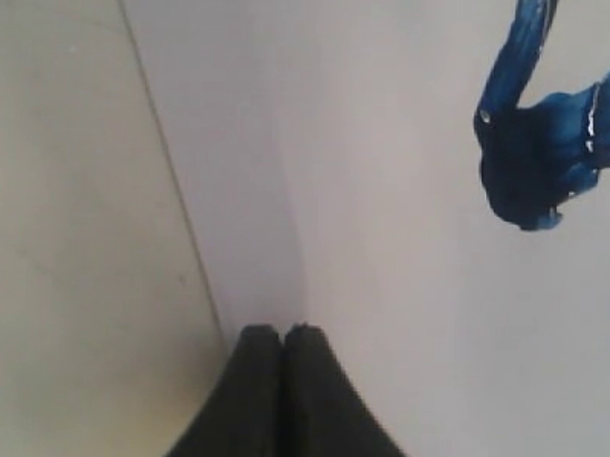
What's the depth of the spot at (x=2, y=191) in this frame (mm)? It's roughly 105 millimetres from the lens.
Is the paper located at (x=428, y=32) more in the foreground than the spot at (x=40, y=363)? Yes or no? No.
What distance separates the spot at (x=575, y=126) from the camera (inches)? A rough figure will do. It's roughly 6 inches from the lens.
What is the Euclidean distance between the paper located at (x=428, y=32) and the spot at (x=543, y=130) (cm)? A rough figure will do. Straight line: 3 centimetres.
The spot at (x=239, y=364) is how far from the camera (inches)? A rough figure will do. It's 4 inches away.
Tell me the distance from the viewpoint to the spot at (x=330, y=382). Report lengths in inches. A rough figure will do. 4 inches, roughly.
